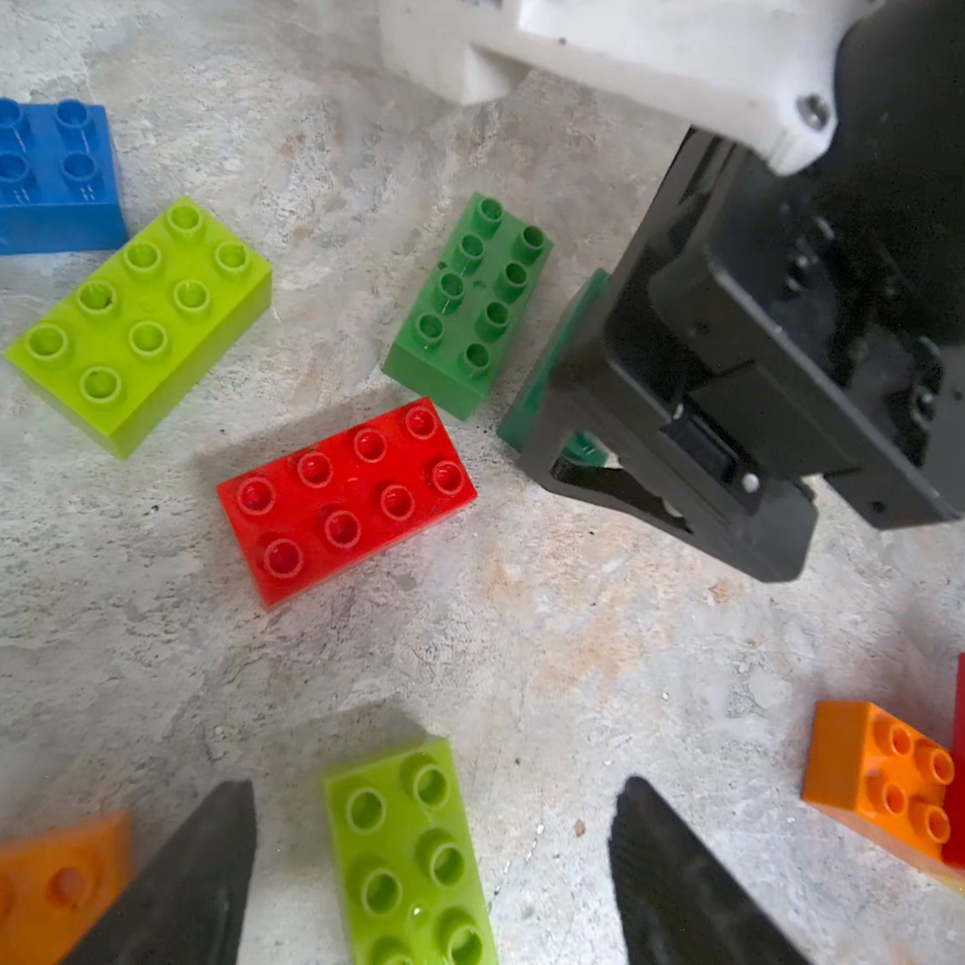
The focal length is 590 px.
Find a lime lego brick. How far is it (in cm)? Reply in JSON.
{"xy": [146, 326], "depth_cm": 14.6}
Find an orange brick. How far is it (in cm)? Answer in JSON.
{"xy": [879, 774], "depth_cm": 17.2}
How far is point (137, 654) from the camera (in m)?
0.145
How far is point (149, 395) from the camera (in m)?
0.145
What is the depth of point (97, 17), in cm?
19.4
